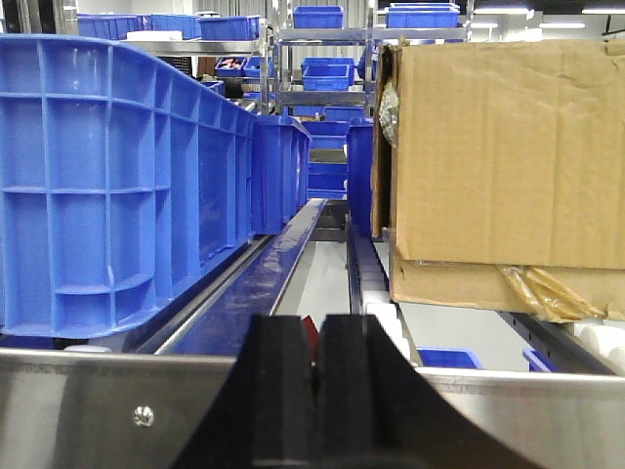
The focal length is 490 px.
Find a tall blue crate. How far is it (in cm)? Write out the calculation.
Position in the image: (108, 176)
Edge pixels: (126, 46), (126, 329)
Apparent size = 329 - 46 = 283 px
True size ≈ 15.7 cm
Distance from the camera = focal length × true size / apparent size = 490 × 15.7 / 283 = 27.2 cm
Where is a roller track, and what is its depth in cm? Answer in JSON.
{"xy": [376, 283], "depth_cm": 44.1}
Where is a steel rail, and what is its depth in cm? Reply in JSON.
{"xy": [118, 411], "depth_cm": 21.8}
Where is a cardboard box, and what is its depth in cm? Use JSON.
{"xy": [498, 147], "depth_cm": 34.3}
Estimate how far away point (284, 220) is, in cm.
73.9
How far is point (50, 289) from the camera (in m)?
0.270
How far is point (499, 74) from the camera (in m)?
0.339
